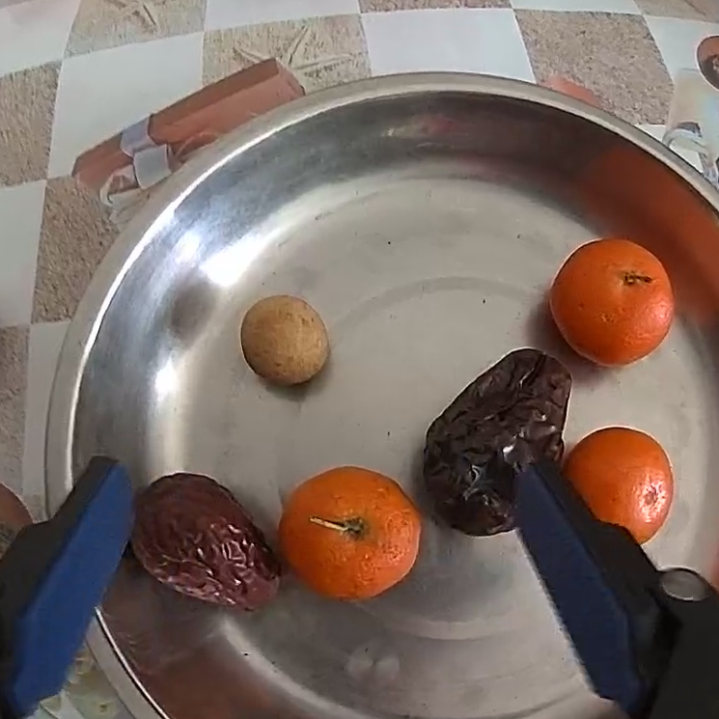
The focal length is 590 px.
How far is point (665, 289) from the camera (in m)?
0.155
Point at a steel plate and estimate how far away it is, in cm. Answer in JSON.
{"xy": [431, 715], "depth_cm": 14.4}
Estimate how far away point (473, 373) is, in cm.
18.2
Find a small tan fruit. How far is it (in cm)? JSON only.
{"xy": [282, 327], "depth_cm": 16.6}
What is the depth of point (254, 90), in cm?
21.9
